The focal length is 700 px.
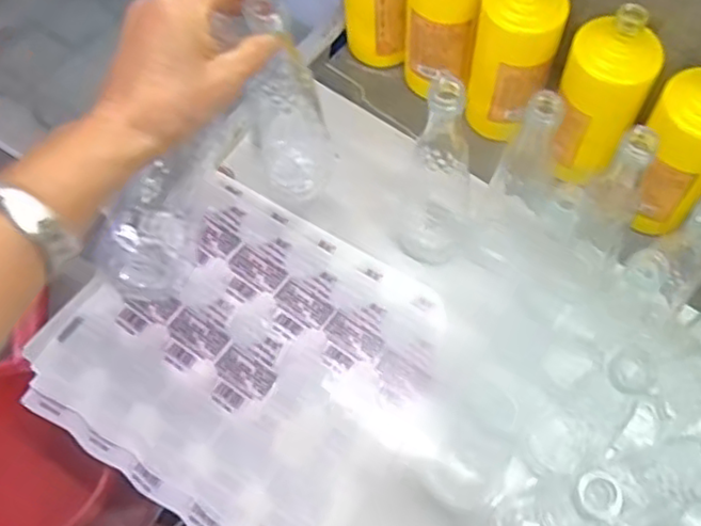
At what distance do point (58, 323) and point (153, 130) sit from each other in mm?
350

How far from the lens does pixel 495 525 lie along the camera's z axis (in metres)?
0.576

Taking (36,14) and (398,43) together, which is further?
(36,14)

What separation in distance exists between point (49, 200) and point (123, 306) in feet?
1.078

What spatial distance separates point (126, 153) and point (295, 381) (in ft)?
1.004

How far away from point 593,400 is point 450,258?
7.43 inches

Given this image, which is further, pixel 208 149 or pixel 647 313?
pixel 208 149

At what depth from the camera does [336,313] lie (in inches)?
25.72

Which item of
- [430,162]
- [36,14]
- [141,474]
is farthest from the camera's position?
[36,14]

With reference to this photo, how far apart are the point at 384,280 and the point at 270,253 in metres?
0.115

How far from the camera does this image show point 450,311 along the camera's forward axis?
0.649 m

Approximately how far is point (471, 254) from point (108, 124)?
38.2 centimetres

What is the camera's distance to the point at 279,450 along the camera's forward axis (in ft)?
1.974

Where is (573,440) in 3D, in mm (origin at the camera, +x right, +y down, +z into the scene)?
(190, 151, 574)

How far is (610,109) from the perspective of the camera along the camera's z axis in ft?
2.016

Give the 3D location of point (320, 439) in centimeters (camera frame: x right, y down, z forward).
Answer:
(-2.5, 15.3, 60.6)

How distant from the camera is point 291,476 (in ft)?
1.946

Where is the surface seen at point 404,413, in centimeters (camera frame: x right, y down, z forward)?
(4.9, 13.3, 61.3)

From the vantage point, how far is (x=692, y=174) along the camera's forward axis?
1.922 feet

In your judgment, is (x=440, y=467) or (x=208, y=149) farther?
(x=208, y=149)

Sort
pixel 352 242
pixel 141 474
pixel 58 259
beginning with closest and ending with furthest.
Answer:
pixel 58 259
pixel 141 474
pixel 352 242

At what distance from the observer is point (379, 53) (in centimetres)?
78.6

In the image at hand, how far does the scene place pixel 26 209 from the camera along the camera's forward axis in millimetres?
349
